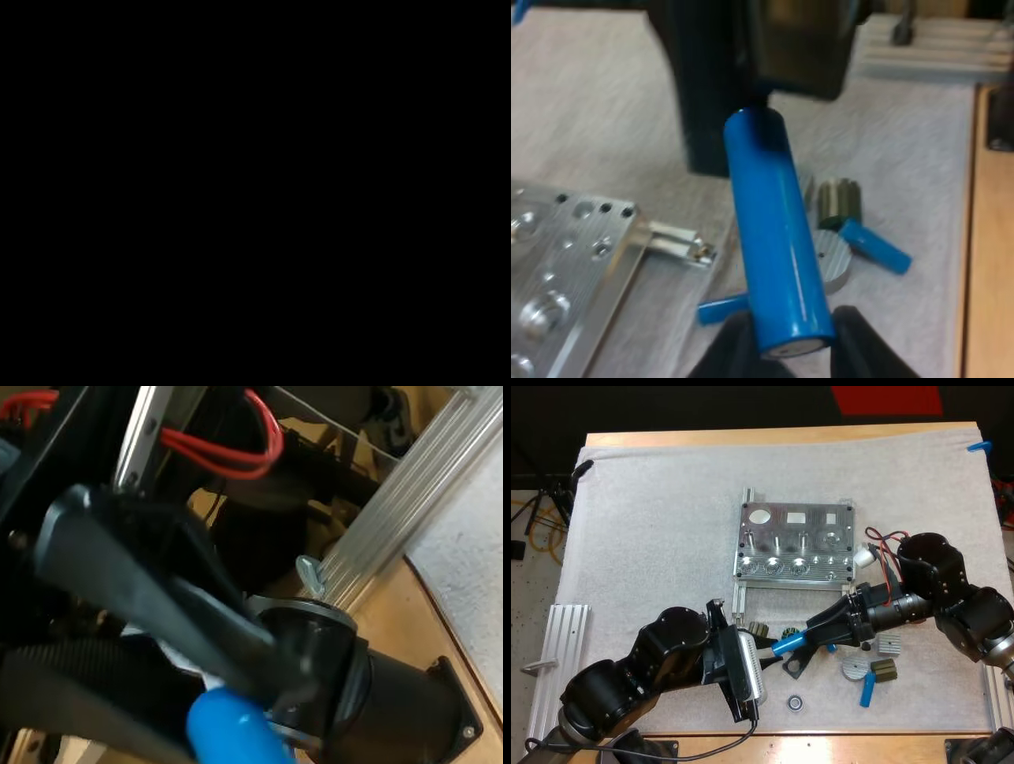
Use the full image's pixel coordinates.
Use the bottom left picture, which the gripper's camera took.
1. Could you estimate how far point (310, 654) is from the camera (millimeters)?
457 millimeters.
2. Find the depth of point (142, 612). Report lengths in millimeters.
167 millimeters.
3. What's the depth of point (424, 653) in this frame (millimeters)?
555 millimeters.
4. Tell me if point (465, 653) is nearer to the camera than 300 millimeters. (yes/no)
No.
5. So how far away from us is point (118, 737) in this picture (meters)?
0.180 meters.
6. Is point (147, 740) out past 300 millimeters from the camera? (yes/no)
No.
